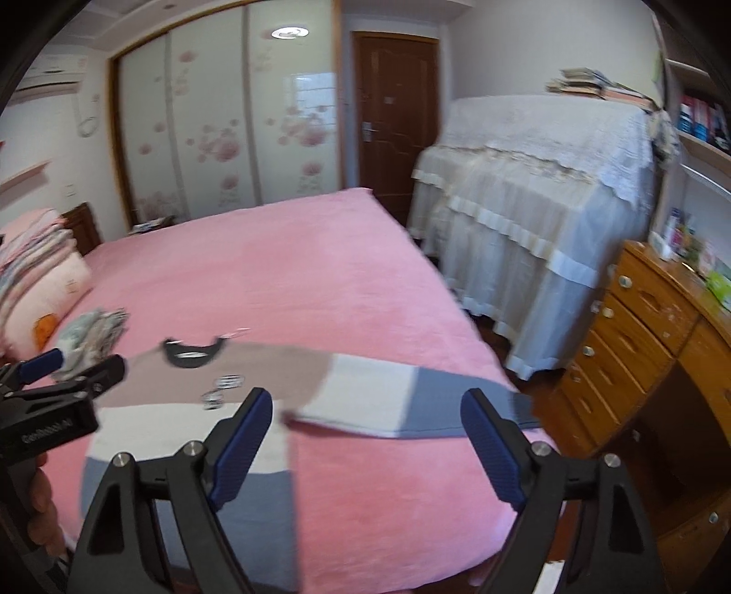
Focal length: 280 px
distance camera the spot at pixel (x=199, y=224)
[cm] 136.0 centimetres
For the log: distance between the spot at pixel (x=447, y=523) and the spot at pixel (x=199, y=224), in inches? 67.8 inches
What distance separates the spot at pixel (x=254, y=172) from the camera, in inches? 75.2 inches
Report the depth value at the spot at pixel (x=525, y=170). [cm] 86.6 centimetres
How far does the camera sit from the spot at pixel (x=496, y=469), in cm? 7.5 centimetres
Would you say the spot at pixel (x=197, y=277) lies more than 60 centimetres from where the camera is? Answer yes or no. yes
